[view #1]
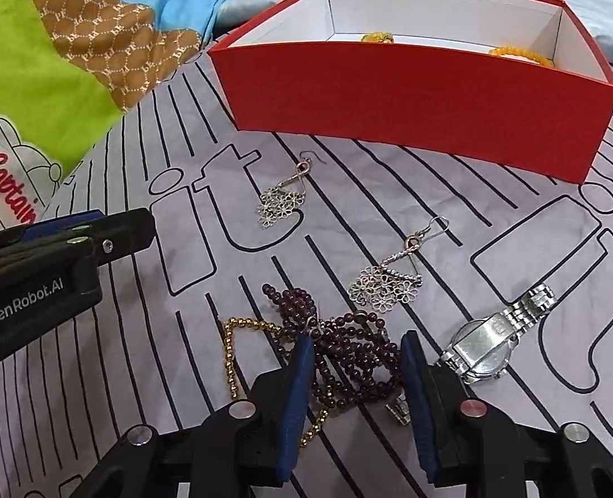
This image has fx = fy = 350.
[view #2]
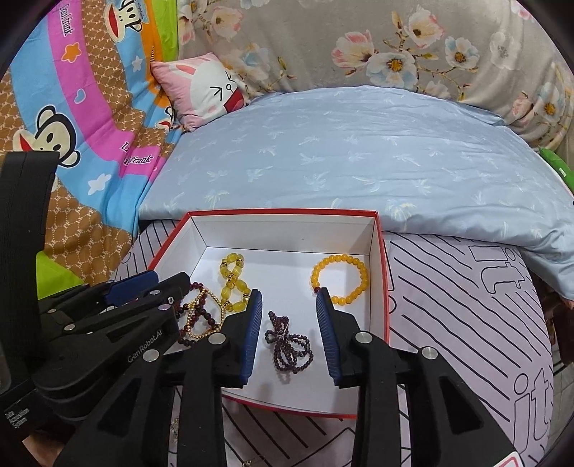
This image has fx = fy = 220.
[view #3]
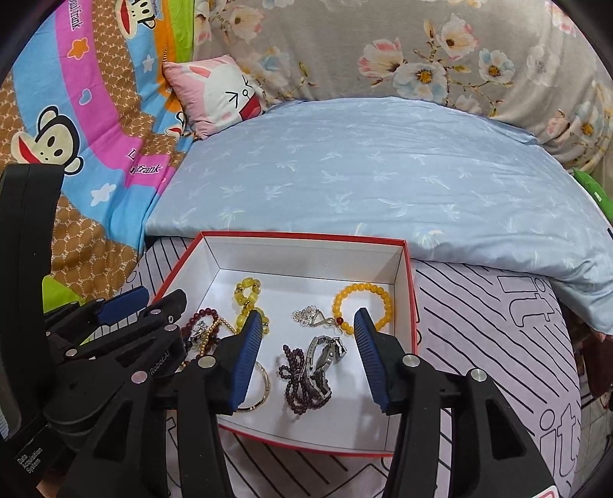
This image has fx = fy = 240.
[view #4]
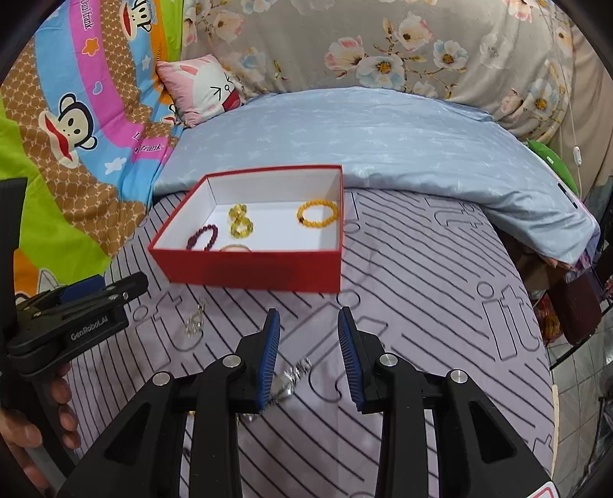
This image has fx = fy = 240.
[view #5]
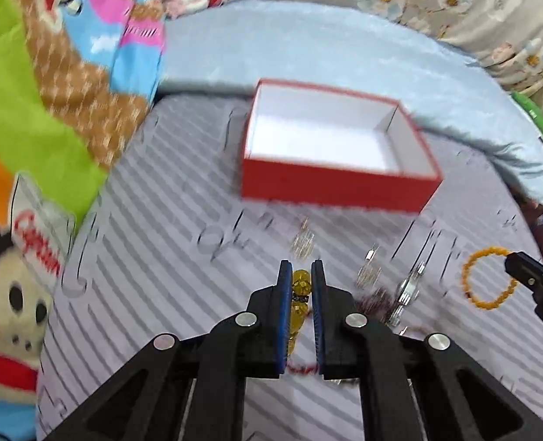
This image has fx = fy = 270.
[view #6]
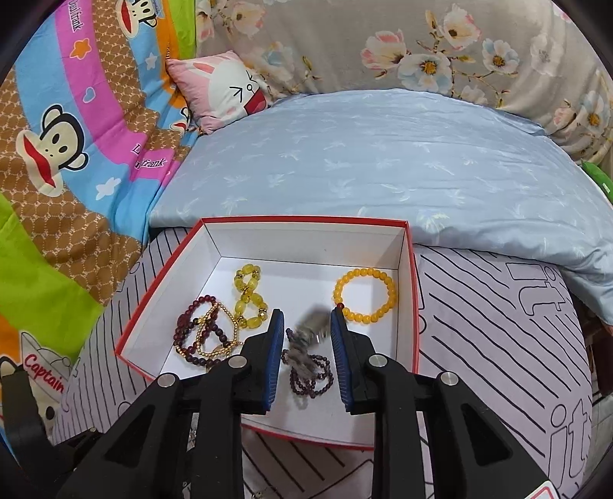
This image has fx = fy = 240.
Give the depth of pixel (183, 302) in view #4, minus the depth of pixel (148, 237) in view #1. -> 113 millimeters
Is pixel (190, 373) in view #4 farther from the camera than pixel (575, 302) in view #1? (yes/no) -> yes
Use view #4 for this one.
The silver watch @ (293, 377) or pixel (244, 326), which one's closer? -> the silver watch @ (293, 377)
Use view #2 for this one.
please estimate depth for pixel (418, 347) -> approx. 165 millimeters
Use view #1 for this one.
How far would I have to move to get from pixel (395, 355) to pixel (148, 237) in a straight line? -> approx. 119 millimeters
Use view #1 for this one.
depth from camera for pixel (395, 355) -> approx. 125 millimeters
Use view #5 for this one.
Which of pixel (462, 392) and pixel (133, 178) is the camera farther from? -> pixel (133, 178)
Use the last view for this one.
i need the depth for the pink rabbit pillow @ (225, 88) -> approx. 650 millimeters
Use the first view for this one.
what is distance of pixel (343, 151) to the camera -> approx. 196 millimeters
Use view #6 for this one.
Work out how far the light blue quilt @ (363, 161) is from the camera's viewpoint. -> approx. 361 millimeters
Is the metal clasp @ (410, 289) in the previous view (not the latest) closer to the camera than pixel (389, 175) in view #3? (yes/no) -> yes
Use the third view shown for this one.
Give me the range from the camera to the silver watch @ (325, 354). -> approx. 195 millimeters
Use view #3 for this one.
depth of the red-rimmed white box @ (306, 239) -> approx. 239 millimeters
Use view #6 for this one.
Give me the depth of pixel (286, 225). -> approx. 239 millimeters
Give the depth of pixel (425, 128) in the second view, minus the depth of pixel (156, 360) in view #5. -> 405 millimeters
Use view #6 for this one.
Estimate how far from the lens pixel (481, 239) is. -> approx. 223 millimeters
